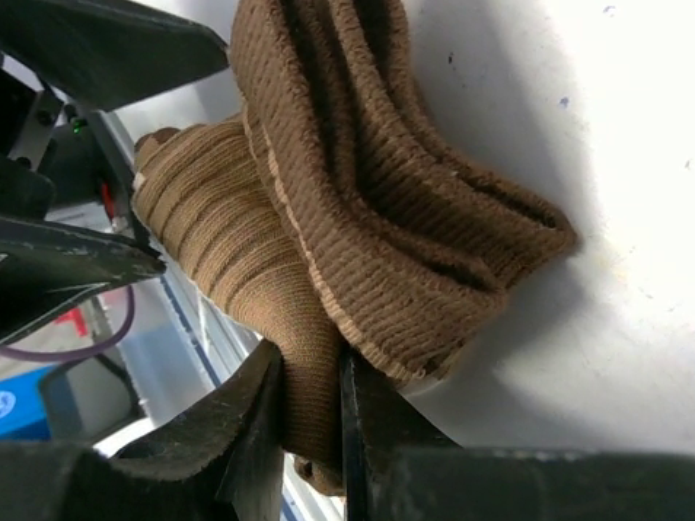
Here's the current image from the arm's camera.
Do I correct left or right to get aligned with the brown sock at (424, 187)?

right

